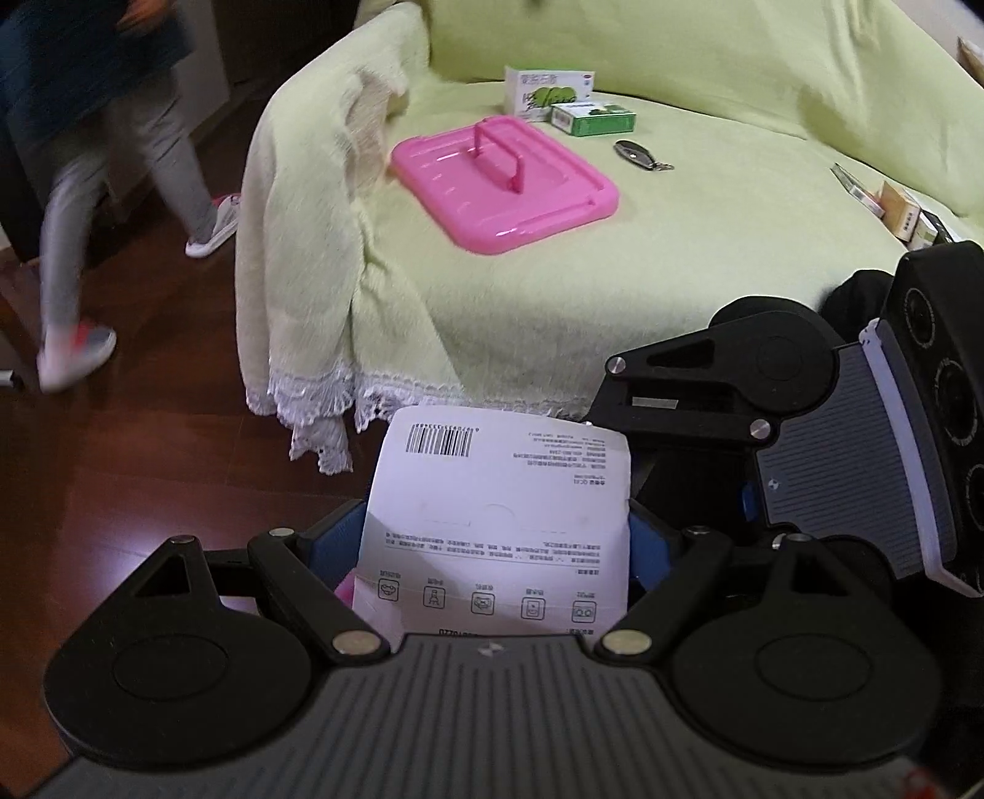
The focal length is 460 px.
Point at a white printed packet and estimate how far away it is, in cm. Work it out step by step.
Pixel: (500, 511)
Edge pixels: (363, 527), (629, 527)
Size in pixels = 629 − 363 = 266 px
Real size ≈ 7.7 cm
Distance = focal length × real size / size in pixels = 460 × 7.7 / 266 = 13.3 cm
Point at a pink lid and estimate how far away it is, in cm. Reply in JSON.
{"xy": [503, 185], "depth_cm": 43.2}
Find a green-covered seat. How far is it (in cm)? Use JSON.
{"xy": [676, 258], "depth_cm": 39.8}
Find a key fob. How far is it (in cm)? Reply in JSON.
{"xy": [638, 153], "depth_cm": 48.2}
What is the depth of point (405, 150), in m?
0.467
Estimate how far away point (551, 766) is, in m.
0.038
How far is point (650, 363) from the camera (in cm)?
16.4
